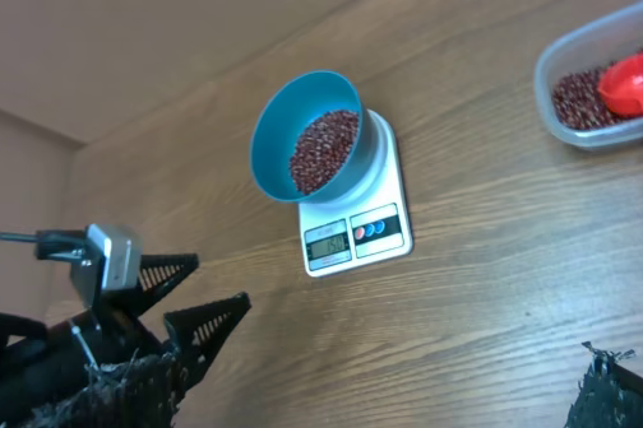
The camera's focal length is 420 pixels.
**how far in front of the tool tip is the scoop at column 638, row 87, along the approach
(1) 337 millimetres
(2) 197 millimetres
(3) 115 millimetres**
1

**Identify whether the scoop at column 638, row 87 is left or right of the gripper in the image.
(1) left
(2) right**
2

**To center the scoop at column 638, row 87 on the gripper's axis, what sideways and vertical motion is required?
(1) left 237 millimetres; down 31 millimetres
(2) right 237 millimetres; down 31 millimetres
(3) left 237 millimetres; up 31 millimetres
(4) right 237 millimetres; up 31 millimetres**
4

